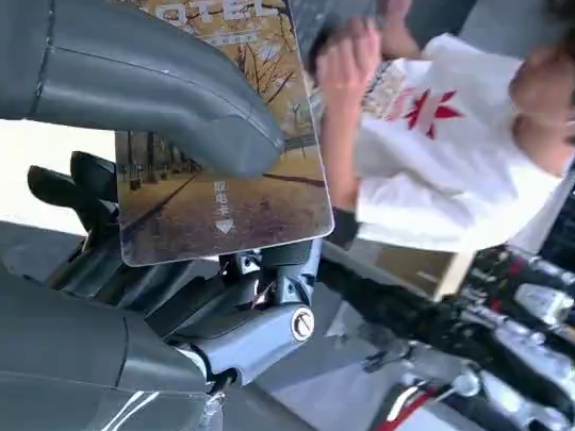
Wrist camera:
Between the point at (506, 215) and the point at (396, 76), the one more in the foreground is the point at (506, 215).
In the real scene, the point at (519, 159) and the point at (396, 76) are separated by thirty-six centimetres, point to point.
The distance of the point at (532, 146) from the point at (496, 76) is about twenty-one centimetres.
